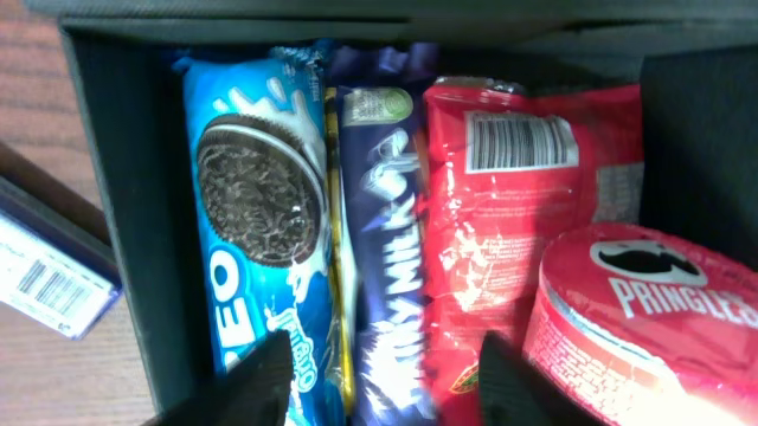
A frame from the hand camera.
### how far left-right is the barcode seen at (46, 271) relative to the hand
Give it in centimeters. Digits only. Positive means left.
13.7

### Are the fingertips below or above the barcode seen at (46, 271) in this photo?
below

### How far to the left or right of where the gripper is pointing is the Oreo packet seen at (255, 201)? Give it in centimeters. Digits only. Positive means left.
3.8

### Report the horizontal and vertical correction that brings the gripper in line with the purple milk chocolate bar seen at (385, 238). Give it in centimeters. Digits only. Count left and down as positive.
[-0.2, -0.7]

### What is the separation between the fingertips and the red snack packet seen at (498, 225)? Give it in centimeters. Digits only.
6.8

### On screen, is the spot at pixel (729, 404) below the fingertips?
yes

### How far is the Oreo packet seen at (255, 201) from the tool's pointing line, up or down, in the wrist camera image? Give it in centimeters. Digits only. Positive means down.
-2.4

